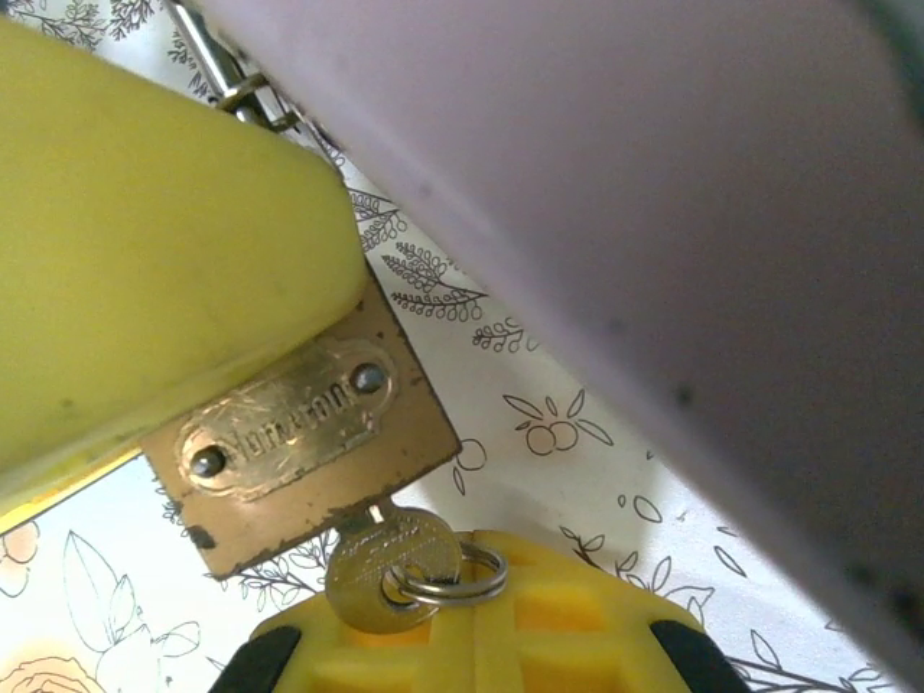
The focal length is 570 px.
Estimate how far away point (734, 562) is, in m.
0.087
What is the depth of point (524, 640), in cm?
6.1
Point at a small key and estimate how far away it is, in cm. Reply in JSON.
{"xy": [386, 537], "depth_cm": 6.5}
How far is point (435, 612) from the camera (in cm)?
6.7
